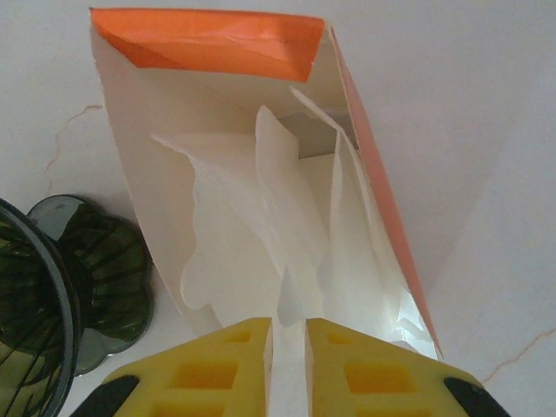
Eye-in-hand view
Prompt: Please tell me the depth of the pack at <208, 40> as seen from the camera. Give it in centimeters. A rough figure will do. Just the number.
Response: 8

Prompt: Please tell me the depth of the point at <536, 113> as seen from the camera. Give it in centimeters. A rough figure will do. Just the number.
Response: 19

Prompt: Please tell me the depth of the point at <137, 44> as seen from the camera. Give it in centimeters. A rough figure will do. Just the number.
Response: 8

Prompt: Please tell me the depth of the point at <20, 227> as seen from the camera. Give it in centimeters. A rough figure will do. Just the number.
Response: 13

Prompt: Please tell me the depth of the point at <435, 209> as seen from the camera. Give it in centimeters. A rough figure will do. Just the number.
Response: 20

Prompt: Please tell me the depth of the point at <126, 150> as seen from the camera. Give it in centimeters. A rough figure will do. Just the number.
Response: 9

